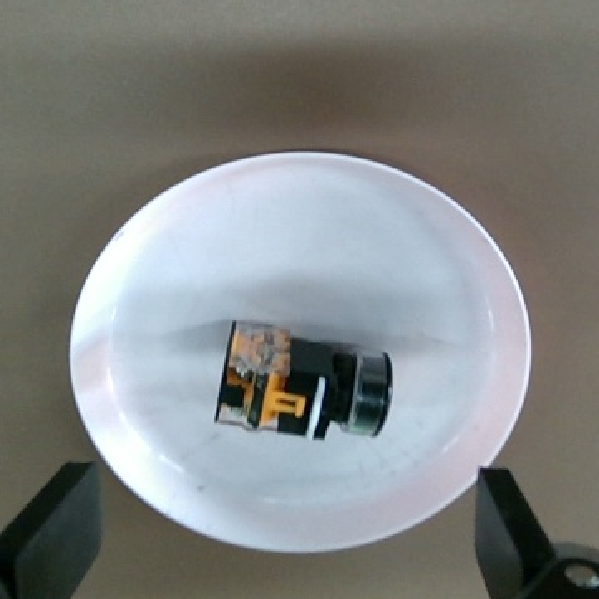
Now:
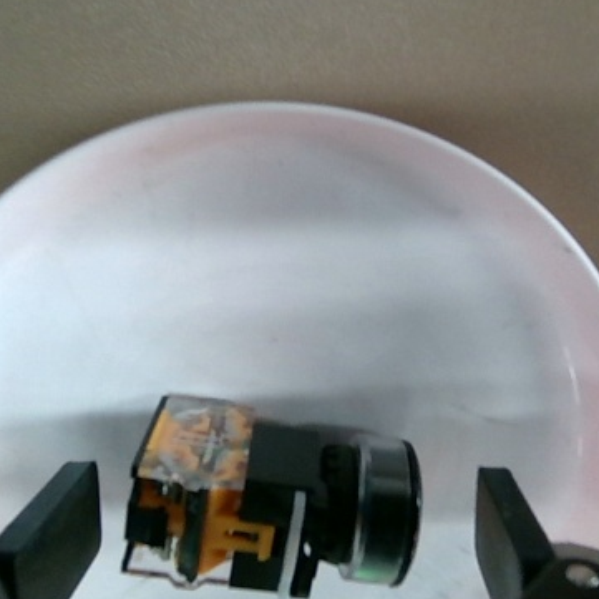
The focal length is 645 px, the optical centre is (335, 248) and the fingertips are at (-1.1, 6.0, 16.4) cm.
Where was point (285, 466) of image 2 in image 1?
[312, 364]
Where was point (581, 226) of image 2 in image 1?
[499, 229]
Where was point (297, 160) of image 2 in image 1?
[324, 182]
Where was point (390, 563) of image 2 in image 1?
[372, 422]
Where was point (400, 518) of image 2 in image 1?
[379, 398]
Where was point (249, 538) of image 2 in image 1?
[290, 404]
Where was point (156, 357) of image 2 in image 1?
[228, 296]
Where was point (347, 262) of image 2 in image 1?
[352, 243]
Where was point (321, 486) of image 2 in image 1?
[333, 376]
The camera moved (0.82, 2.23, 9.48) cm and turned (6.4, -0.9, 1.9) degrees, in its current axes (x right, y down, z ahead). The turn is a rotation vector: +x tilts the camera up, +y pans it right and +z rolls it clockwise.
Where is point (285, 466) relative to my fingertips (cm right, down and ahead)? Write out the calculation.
Same point in image 1: (312, 364)
Lens distortion: small
With the camera's turn undone = (312, 364) rotated by (-6.4, 0.9, -1.9) degrees = (327, 441)
Disparity in x = 327 - 285 = 42 px
Pixels from centre = 327 - 335 = -8 px
Depth = (focal length * move right - pixels from centre * move ahead) / disparity = (645 * 0.82 - (-8) * 9.48) / 42 = (528.9 - (-75.84)) / 42 = 604.74 / 42 = 14.4 cm
Right of the camera = (x - centre x) * depth / focal length = (285 - 335) * 14.4 / 645 = -1.1 cm
Down from the camera = (y - centre y) * depth / focal length = (466 - 248) * 14.4 / 645 = 4.9 cm
From the fingertips = (right, down, depth) - fingertips = (-1.1, 4.9, 14.4) - (-1.1, 6.0, 16.4) = (0.0, -1.1, -2.0) cm
Would the fingertips close on that exact spot? maybe
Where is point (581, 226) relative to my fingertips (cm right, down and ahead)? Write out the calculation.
Same point in image 1: (499, 229)
Lens distortion: small
With the camera's turn undone = (499, 229) rotated by (-6.4, 0.9, -1.9) degrees = (511, 296)
Disparity in x = 511 - 581 = -70 px
Pixels from centre = 511 - 335 = 176 px
Depth = (focal length * move right - pixels from centre * move ahead) / disparity = (645 * 0.82 - 176 * 9.48) / (-70) = (528.9 - 1668.48) / (-70) = -1139.58 / (-70) = 16.3 cm
Right of the camera = (x - centre x) * depth / focal length = (581 - 335) * 16.3 / 645 = 6.2 cm
Down from the camera = (y - centre y) * depth / focal length = (226 - 248) * 16.3 / 645 = -0.6 cm
From the fingertips = (right, down, depth) - fingertips = (6.2, -0.6, 16.3) - (-1.1, 6.0, 16.4) = (7.3, -6.6, -0.1) cm
Would the fingertips close on that exact spot? no
